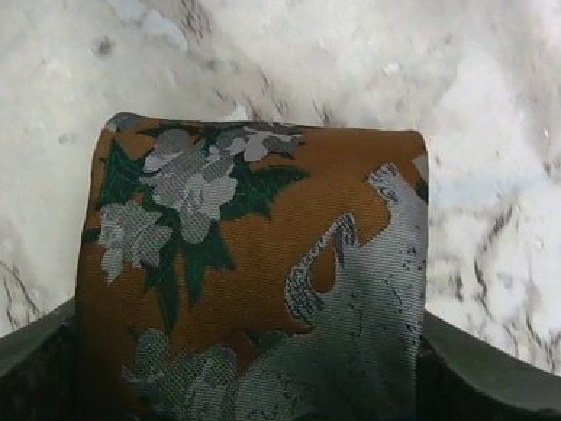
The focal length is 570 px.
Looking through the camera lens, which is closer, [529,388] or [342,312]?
[529,388]

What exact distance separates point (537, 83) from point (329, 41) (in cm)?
5.8

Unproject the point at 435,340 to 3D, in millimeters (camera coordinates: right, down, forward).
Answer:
(26, 22, 95)

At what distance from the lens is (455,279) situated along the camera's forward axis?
0.160m

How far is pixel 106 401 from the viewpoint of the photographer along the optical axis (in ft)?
0.320

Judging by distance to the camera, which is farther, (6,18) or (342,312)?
(6,18)

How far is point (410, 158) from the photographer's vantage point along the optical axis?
0.346 ft

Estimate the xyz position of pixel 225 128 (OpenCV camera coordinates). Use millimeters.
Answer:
(-11, -16, 114)

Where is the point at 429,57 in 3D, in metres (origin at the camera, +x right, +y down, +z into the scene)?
(0.040, -0.041, 0.153)

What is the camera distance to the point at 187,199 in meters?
0.103

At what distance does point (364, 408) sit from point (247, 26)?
3.90 inches

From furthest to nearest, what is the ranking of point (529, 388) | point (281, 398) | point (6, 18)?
point (6, 18), point (281, 398), point (529, 388)

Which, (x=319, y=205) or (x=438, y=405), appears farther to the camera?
(x=319, y=205)

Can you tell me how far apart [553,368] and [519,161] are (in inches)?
2.40

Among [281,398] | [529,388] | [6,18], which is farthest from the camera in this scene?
[6,18]

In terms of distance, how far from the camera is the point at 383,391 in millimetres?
95

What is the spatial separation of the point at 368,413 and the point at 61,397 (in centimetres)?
5.0

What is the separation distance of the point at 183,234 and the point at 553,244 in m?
0.112

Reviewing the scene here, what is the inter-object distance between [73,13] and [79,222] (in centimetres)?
5.4

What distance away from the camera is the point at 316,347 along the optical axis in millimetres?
96

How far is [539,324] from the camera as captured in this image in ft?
0.537

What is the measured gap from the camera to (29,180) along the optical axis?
14.7 centimetres

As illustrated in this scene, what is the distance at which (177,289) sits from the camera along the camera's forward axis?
3.89 inches
